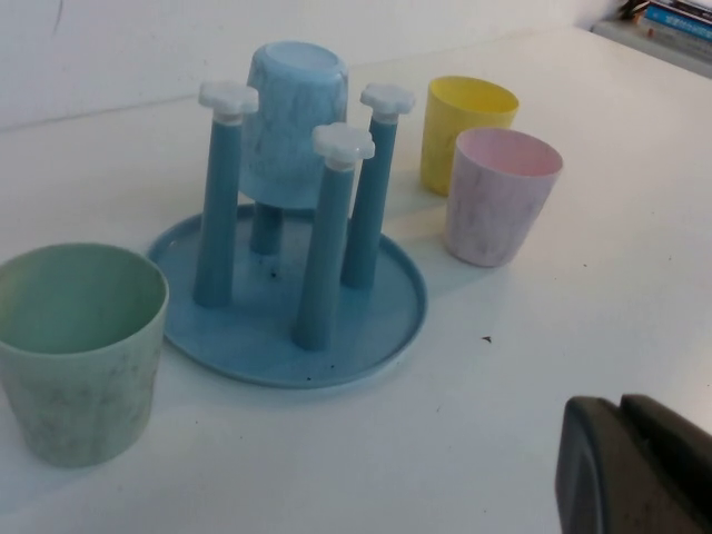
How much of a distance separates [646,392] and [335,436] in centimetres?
21.1

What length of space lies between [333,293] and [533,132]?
0.452 metres

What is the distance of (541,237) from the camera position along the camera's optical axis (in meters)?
0.572

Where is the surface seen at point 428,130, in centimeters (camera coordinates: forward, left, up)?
(58.8, -6.7, 12.7)

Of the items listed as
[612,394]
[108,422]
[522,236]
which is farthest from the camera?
[522,236]

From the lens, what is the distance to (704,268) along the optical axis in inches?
22.69

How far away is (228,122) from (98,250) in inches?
3.84

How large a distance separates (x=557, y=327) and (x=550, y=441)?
0.360ft

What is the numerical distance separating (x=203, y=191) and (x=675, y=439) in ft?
1.611

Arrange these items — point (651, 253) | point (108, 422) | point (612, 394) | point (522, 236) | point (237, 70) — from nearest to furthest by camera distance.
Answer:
point (108, 422)
point (612, 394)
point (522, 236)
point (651, 253)
point (237, 70)

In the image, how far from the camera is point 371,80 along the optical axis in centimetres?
80.6

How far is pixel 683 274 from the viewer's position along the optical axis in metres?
0.563

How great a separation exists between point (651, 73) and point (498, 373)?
2.599 feet

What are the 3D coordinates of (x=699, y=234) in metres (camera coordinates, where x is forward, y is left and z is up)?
(0.626, -0.321, 0.039)

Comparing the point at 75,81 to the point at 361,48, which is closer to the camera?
the point at 75,81

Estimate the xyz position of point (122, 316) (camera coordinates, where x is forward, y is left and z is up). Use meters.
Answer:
(0.343, 0.116, -0.021)

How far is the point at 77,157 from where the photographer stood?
0.549 meters

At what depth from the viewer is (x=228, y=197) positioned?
0.397m

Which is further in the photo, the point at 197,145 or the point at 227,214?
the point at 197,145

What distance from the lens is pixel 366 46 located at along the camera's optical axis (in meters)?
0.832

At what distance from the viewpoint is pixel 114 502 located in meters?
0.311

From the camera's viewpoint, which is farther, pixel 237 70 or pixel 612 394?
pixel 237 70

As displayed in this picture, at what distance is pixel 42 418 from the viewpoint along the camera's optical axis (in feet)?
0.961
